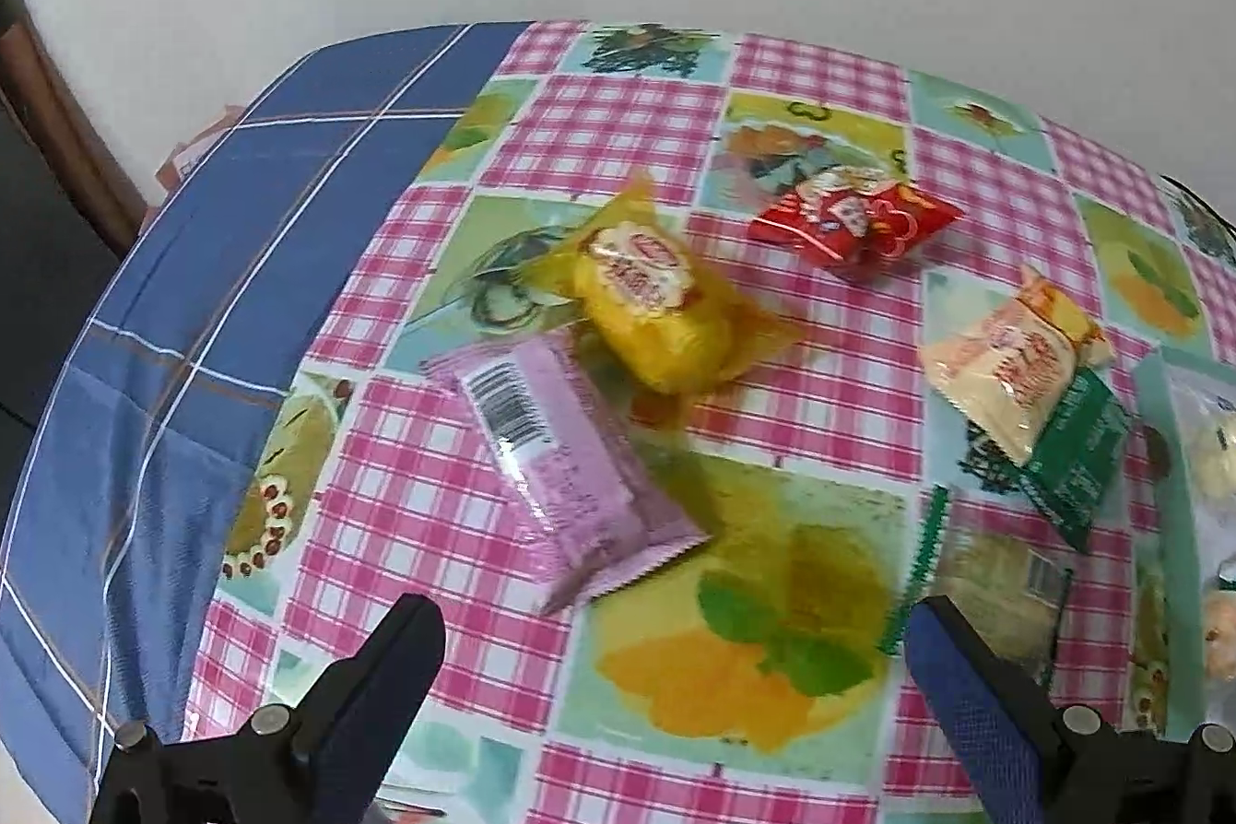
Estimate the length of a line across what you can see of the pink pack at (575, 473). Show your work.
Real size ≈ 9.5 cm
Endpoints: (511, 342), (629, 582)
Apparent size = √((629 − 511)² + (582 − 342)²) = 267 px
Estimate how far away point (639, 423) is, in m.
0.230
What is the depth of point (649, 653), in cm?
19.4
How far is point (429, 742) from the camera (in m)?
0.177
